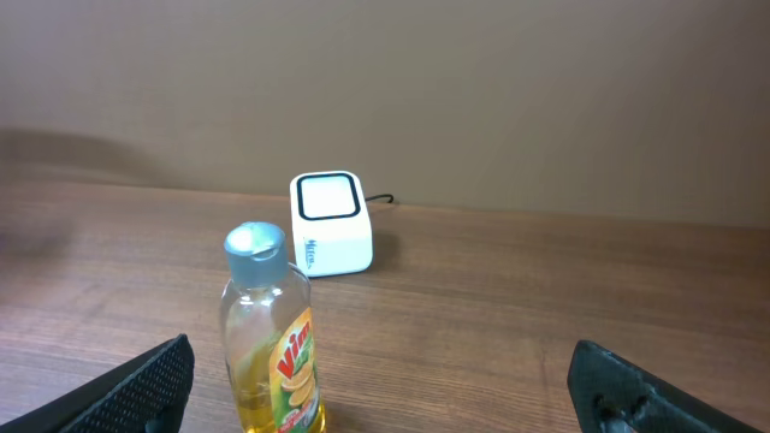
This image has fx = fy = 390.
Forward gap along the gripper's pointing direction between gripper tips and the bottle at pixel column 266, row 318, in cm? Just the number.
9.4
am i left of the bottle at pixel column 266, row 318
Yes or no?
No.
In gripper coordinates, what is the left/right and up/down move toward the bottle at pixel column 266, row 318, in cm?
left by 6.2 / down by 6.5
